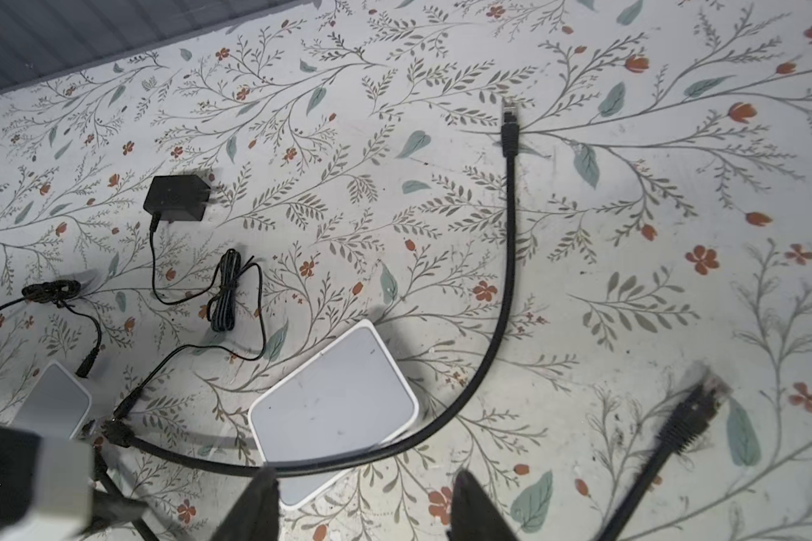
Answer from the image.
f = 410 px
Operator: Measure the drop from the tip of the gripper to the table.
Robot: The tips are 176 millimetres up.
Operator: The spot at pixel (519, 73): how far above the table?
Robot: Its height is 0 millimetres.
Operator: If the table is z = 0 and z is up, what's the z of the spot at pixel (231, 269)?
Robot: Its height is 15 millimetres.
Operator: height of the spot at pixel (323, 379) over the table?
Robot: Its height is 22 millimetres.
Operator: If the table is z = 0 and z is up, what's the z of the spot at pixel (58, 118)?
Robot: It's 0 millimetres up.
